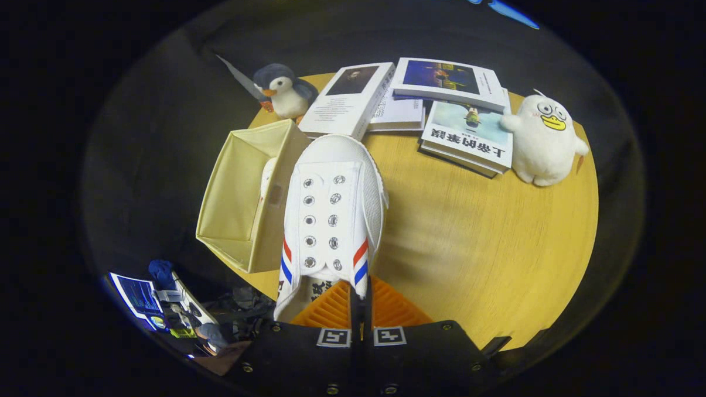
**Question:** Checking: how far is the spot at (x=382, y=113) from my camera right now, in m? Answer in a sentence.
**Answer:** The distance from the camera to the spot at (x=382, y=113) is 0.356m.

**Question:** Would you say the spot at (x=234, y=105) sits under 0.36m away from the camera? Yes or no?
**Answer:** No

